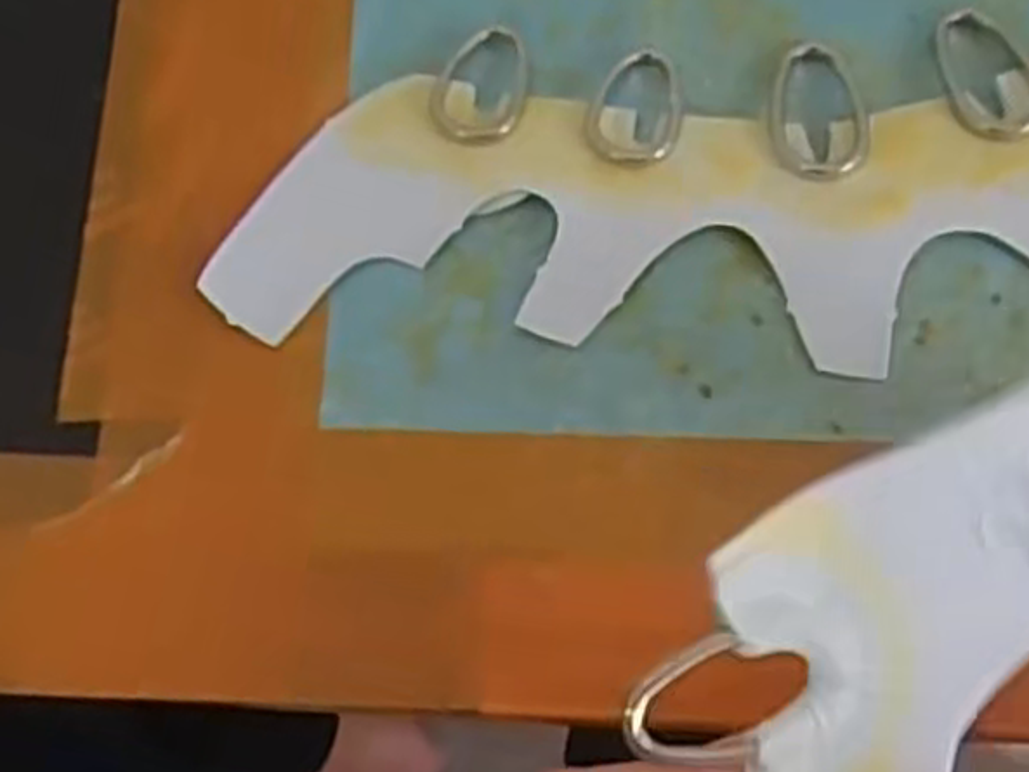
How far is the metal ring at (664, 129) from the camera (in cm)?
25.6
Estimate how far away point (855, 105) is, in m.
0.254
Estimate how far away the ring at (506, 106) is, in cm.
25.8
